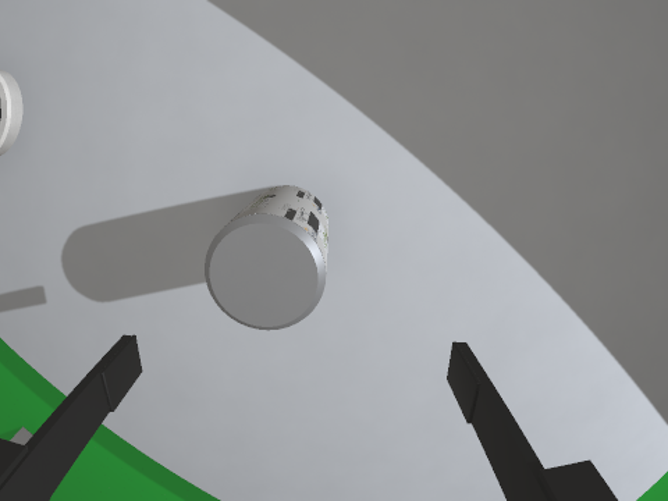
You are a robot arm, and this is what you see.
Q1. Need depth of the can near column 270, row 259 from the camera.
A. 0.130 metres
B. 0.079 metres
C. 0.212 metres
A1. C

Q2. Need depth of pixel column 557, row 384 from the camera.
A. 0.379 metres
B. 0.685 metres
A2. A

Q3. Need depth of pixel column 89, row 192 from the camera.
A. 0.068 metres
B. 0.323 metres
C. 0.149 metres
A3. B

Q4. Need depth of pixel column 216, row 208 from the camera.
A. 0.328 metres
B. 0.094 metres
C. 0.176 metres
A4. A

